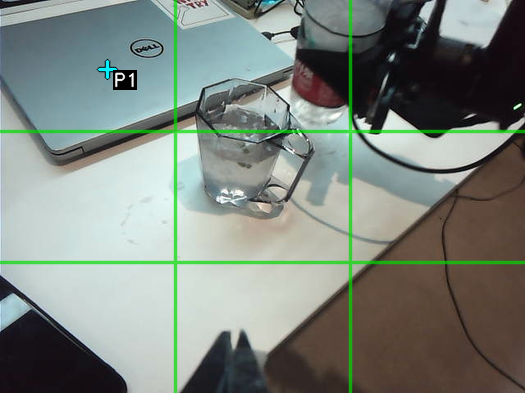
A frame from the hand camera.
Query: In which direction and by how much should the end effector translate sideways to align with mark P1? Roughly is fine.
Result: Left by 183 mm.
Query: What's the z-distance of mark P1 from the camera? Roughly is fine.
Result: 435 mm.
